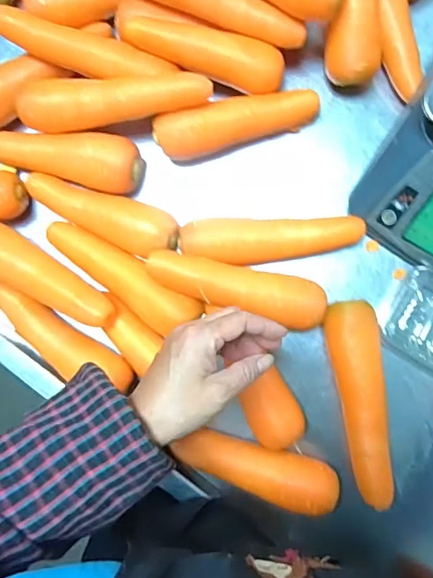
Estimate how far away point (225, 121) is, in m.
0.493
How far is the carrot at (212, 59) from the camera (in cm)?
49.5
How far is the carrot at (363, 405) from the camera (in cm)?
49.3
